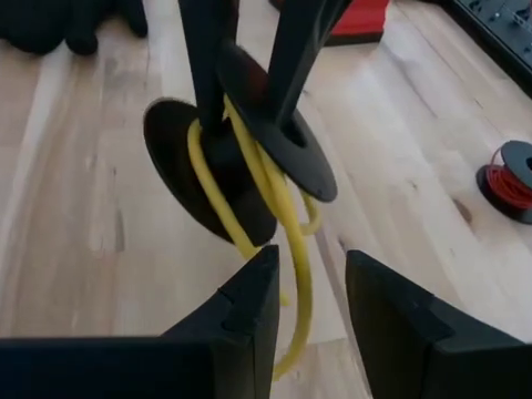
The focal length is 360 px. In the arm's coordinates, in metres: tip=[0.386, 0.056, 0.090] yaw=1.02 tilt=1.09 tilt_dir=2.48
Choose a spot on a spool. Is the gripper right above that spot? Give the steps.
Spool: at (524, 182)
Spot straight below the gripper: (313, 267)
Gap right in the picture: about 0.196 m
Gap up in the picture: about 0.136 m
Picture right, in the arm's axes = (cos(yaw), sin(yaw)) = (cos(1.02), sin(1.02)) = (0.523, 0.852)
Picture up, in the arm's axes = (-sin(yaw), cos(yaw)) = (-0.852, 0.523)
Move = gap right * picture right + gap up * picture up = 0.196 * (0.523, 0.852) + 0.136 * (-0.852, 0.523) = (-0.013, 0.238) m
Goal = tip + move = (0.386, 0.056) + (-0.013, 0.238) = (0.373, 0.294) m
Distance to move = sqrt((-0.013)^2 + 0.238^2) = 0.238 m
Lined up (within 0.02 m)? 0.238 >= 0.02, so no
